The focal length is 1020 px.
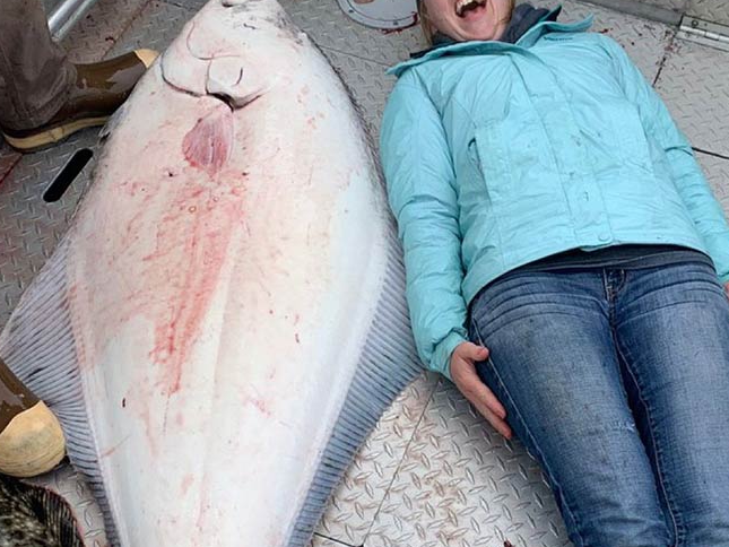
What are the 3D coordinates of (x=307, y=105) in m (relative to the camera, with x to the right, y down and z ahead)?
(-0.12, -0.35, 2.15)

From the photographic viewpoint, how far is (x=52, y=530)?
1.81m

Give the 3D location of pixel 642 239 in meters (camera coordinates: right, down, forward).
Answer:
(0.51, -0.06, 1.83)

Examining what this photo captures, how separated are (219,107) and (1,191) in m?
0.69

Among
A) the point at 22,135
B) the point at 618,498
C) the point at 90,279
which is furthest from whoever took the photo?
the point at 22,135

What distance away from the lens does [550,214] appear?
1876 millimetres

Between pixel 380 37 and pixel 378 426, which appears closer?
pixel 378 426

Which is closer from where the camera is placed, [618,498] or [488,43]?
[618,498]

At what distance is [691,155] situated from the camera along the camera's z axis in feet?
6.91

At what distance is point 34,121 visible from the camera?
2458mm

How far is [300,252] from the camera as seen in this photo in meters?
1.92

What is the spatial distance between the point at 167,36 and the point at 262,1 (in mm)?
562

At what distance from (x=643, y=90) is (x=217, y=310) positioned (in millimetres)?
1047

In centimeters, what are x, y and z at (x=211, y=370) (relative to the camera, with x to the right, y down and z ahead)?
(-26, 16, 174)

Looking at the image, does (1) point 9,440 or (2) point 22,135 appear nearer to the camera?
(1) point 9,440

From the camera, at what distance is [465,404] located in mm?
2053

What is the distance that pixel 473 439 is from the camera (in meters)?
2.01

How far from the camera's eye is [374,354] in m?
1.95

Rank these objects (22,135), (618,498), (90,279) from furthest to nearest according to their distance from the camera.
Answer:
(22,135)
(90,279)
(618,498)

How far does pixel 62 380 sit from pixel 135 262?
0.25 metres

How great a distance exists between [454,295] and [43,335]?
31.0 inches

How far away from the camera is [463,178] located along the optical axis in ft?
6.67

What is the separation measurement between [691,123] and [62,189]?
1.55m
